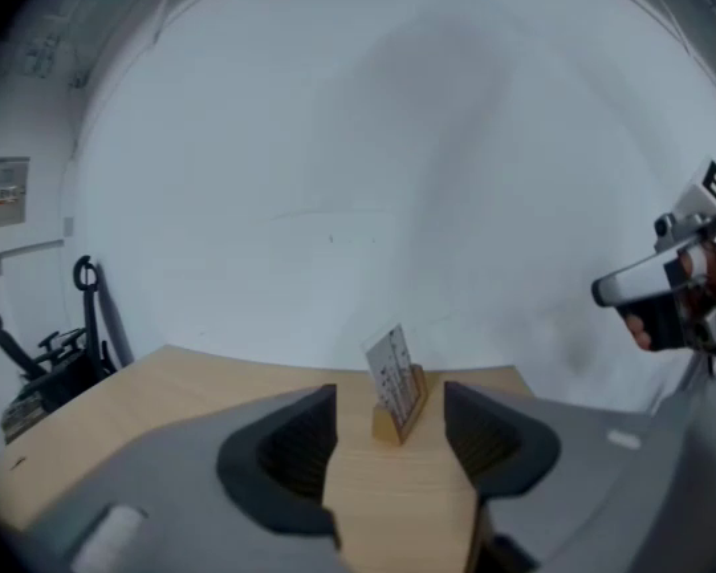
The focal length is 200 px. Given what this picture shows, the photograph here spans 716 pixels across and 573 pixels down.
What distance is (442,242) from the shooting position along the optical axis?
29.7 centimetres

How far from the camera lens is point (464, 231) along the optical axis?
284mm

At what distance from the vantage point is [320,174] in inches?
12.43

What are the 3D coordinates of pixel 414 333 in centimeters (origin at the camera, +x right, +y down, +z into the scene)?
(9.9, 8.4, 34.0)

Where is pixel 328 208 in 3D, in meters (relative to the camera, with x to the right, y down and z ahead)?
(-0.052, -0.130, 0.326)

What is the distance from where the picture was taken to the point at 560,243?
241 millimetres

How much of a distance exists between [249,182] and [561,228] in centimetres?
58.0

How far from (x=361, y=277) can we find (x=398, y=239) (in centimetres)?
9.0

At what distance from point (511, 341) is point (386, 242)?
29.4 cm

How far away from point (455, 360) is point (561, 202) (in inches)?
13.74

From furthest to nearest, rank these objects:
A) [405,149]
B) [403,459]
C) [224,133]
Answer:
1. [224,133]
2. [405,149]
3. [403,459]

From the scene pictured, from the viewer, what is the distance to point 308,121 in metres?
0.298

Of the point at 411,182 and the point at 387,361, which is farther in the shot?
the point at 411,182

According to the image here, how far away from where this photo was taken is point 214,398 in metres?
0.311

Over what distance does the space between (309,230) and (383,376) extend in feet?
0.862

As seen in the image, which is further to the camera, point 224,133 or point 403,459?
point 224,133

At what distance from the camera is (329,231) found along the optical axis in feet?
1.097

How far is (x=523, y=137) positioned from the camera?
0.731ft

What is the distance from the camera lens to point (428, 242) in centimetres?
30.1

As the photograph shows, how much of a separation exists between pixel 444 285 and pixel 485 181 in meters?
0.186

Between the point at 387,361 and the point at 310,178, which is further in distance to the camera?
the point at 310,178

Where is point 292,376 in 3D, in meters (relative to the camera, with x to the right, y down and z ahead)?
(-0.136, 0.181, 0.383)

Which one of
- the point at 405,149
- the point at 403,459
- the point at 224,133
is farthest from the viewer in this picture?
the point at 224,133
